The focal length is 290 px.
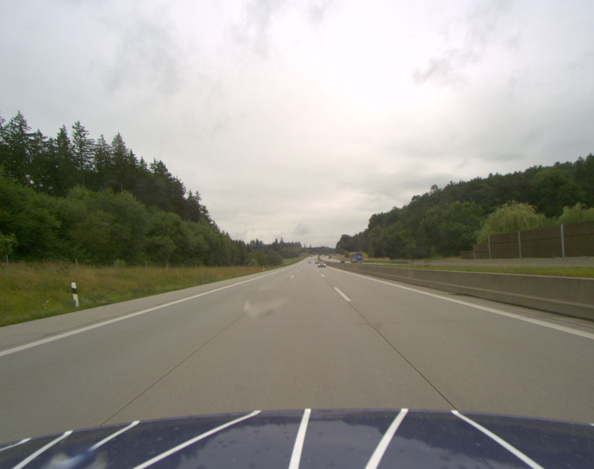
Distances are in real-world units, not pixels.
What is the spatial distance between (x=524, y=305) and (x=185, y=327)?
9.95 metres

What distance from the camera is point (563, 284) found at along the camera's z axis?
696 centimetres

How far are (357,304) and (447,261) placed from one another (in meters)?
46.7

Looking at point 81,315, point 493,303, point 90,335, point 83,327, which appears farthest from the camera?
point 81,315

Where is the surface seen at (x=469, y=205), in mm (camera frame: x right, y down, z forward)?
(38668, -6241, 63443)

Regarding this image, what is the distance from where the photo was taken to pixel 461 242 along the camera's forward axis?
58.5 metres

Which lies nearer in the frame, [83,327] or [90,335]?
[90,335]

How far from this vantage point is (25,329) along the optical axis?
852 centimetres

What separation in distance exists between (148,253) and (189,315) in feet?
165

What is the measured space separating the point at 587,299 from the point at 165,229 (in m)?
60.2

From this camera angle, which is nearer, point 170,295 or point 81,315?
point 81,315

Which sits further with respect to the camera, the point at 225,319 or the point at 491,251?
the point at 491,251

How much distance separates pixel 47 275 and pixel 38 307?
4995 millimetres

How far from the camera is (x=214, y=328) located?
24.5ft

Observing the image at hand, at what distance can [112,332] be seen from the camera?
7.63 m

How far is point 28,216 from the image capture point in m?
27.8

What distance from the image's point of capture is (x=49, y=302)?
1458cm

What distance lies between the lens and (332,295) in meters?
13.4

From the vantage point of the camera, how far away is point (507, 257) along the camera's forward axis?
36.9 m

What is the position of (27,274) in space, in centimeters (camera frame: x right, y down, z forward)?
(-1540, 241, 1694)

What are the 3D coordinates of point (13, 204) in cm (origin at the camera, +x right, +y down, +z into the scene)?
(-2626, -265, 2830)

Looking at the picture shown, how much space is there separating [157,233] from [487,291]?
5710 cm

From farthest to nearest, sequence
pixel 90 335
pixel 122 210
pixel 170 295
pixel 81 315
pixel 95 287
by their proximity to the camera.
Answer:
pixel 122 210 > pixel 95 287 > pixel 170 295 > pixel 81 315 > pixel 90 335
